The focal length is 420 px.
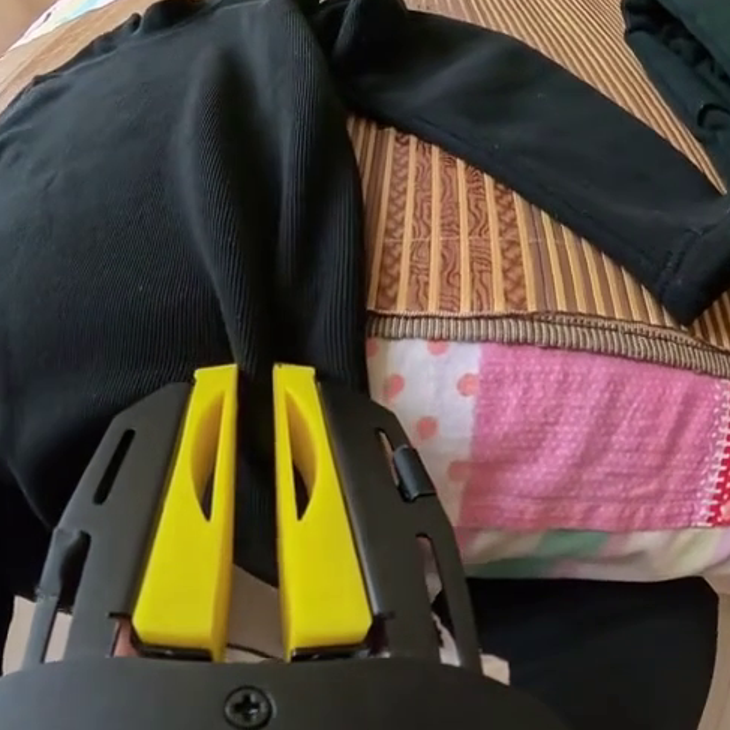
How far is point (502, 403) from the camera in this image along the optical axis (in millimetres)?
197

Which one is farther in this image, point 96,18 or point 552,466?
point 96,18

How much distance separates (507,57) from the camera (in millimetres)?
305

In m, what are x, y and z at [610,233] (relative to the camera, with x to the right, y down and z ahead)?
(0.146, -0.075, 0.224)

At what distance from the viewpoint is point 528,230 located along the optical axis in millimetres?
229

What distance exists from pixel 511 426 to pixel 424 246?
103 millimetres

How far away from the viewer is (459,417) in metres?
0.198

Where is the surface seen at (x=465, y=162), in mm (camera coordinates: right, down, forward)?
(71, -130, 261)

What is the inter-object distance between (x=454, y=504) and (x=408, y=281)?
0.113 m

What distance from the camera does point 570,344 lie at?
0.646 feet

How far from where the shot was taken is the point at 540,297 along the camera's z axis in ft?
0.681

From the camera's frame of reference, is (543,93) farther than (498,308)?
Yes

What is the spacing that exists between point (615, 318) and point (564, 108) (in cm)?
18.5

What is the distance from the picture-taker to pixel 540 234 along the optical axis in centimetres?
22.7

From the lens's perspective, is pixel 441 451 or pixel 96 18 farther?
pixel 96 18

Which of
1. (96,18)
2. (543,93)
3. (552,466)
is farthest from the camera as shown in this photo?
(96,18)

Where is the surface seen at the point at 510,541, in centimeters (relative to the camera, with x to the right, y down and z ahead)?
(8.1, 9.0, 21.0)

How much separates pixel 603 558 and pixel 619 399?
93 millimetres

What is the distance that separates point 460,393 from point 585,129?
22.7cm

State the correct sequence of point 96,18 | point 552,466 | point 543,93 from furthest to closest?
point 96,18, point 543,93, point 552,466

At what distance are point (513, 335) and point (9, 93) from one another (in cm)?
101.1

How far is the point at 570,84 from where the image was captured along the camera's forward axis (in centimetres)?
29.1

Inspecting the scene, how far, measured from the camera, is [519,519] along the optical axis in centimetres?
20.2
